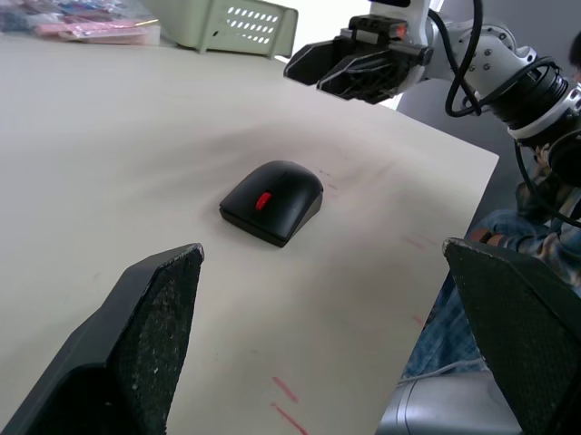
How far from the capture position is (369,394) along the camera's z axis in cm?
17.4

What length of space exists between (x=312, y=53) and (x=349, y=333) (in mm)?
216

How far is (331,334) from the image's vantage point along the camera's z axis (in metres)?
0.200

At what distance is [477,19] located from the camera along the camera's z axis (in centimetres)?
29.2

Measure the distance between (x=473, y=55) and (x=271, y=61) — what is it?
2.019ft

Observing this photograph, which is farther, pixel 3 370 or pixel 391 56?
pixel 391 56

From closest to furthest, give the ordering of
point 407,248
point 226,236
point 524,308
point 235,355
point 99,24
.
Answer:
point 524,308 < point 235,355 < point 226,236 < point 407,248 < point 99,24

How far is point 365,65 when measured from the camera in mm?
254

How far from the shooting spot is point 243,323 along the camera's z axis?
18.9 centimetres

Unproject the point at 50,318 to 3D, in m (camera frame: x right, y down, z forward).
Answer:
(-0.109, 0.043, 0.159)

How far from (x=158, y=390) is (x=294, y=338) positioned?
0.413 feet

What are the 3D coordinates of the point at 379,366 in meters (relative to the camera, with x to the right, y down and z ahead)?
(0.047, 0.077, 0.191)

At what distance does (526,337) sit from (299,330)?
0.139 m

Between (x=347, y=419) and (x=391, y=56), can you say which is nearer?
(x=347, y=419)

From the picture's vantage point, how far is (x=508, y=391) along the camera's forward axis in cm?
7.4

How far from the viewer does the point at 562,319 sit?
0.062 meters

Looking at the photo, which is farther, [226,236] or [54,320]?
[226,236]

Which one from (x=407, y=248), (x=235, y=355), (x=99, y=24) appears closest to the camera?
(x=235, y=355)

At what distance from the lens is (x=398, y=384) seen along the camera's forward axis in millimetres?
184

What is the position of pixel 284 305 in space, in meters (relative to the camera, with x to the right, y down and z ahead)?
(-0.005, 0.049, 0.209)

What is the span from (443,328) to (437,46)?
0.838m

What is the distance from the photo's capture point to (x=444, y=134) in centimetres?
72.7

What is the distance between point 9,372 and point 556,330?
17.6cm
